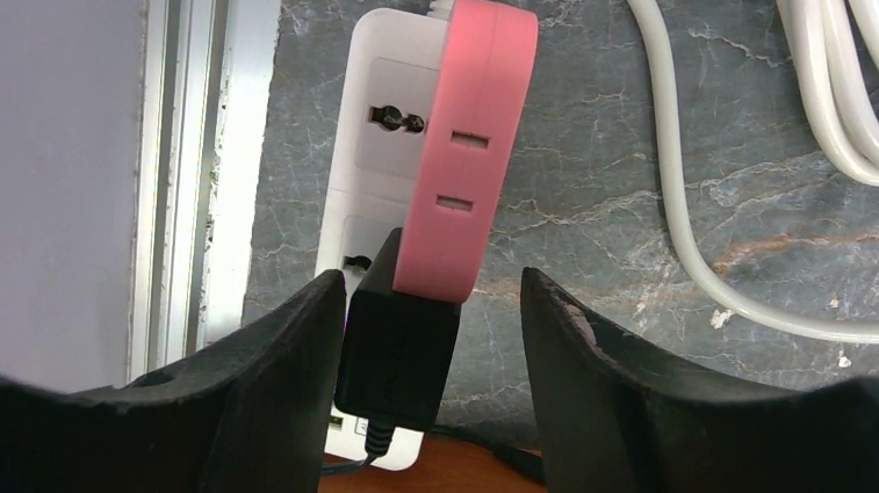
Please estimate the real-world length of the pink socket strip, taking its longest visible dimension. Use mm.
Answer:
62mm
